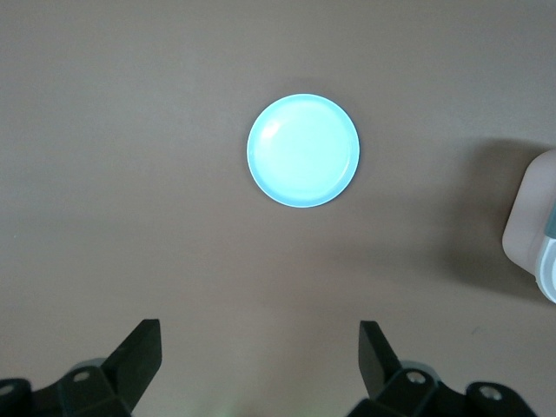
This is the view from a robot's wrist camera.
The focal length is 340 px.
How far does the camera sit from the spot at (195, 227)?

61.0 cm

In terms of depth, which comes first from the camera: the spot at (122, 241) or the spot at (433, 63)?

the spot at (433, 63)

How much greater is the camera distance to the spot at (184, 155) than to the spot at (107, 370)?

47.5 cm

Depth to the spot at (426, 254), please.

58.7 cm

